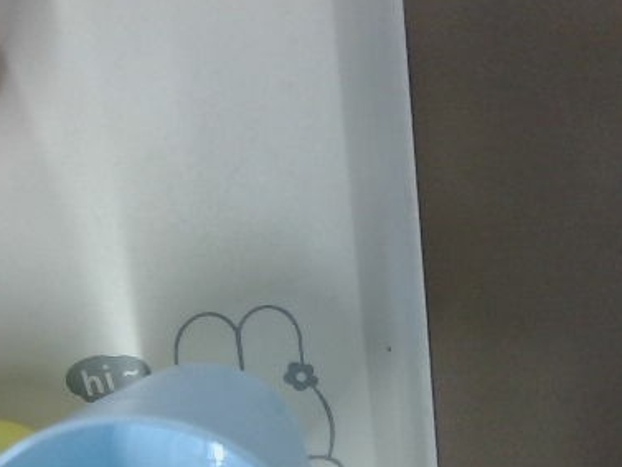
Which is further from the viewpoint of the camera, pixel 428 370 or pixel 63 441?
pixel 428 370

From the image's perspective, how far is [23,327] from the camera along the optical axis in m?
0.246

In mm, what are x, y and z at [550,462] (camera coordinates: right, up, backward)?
(79, -76, -251)

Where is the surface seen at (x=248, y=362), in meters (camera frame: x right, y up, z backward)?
(-0.020, -0.042, -0.247)

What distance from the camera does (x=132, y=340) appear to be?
0.809 ft

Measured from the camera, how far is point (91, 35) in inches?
9.29

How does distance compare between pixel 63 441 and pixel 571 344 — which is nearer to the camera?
pixel 63 441

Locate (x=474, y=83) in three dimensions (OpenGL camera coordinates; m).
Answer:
(0.049, 0.045, -0.238)

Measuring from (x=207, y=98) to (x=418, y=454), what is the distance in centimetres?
13.1

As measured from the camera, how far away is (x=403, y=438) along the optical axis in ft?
0.811

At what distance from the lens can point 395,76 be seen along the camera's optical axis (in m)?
0.233

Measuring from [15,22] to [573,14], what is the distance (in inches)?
6.57

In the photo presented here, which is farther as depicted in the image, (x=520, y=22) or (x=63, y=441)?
(x=520, y=22)

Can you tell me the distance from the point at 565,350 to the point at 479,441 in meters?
0.040

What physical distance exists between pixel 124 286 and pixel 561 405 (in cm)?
14.7

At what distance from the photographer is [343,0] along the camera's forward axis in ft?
0.763

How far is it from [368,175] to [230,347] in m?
0.071

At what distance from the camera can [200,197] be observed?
0.241m

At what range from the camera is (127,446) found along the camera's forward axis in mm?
205

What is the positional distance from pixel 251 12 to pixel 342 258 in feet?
0.259

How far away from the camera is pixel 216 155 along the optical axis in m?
0.240
